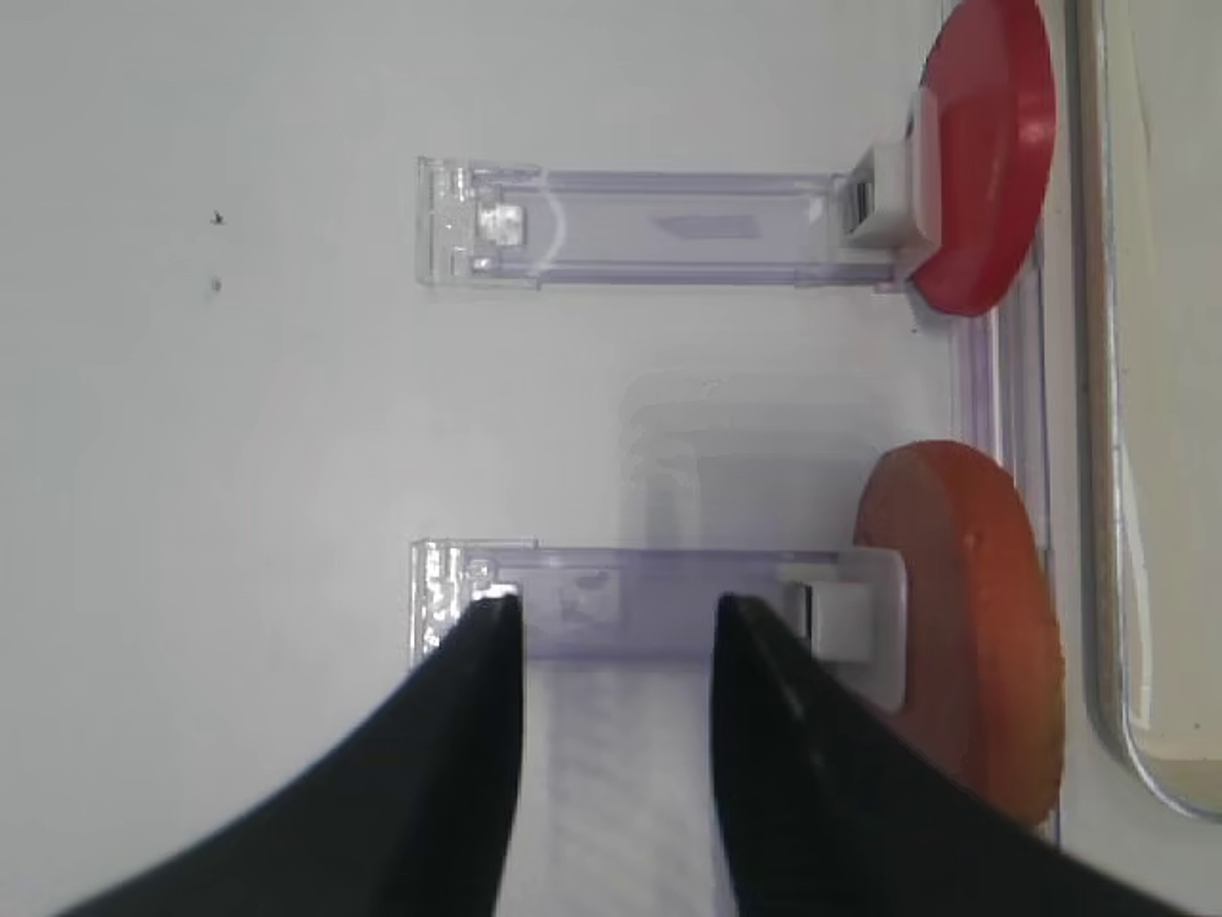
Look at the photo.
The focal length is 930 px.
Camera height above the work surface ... 28cm
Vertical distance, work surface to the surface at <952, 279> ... 4cm
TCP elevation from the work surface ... 16cm
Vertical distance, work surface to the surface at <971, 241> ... 6cm
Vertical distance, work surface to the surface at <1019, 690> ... 10cm
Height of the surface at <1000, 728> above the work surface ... 10cm
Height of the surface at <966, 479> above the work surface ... 8cm
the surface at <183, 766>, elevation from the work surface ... 0cm
